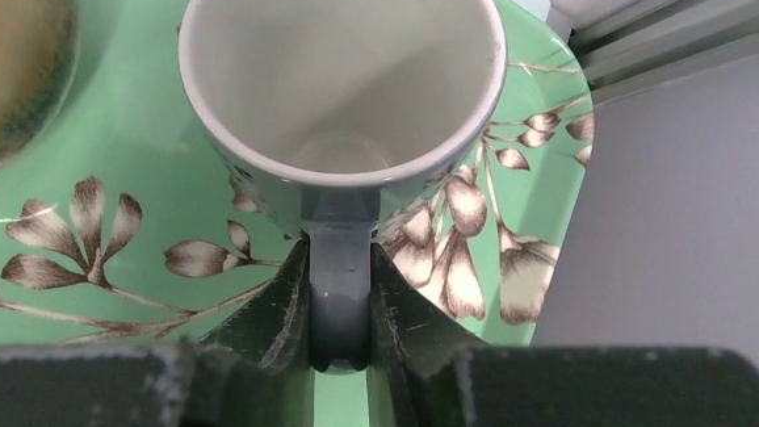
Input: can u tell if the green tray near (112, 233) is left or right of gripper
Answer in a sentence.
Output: Horizontally, the green tray is offset from the gripper to the left.
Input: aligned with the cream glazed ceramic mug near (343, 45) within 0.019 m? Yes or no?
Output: no
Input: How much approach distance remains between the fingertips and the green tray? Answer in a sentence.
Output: The along-axis distance from the fingertips to the green tray works out to 0.016 m.
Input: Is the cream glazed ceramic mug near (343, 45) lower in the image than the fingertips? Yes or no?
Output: No.
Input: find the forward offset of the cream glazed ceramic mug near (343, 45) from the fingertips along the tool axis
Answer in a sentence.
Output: The forward offset of the cream glazed ceramic mug near (343, 45) from the gripper's fingertips along the tool axis is 0.041 m.
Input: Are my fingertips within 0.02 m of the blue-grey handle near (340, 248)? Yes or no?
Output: no
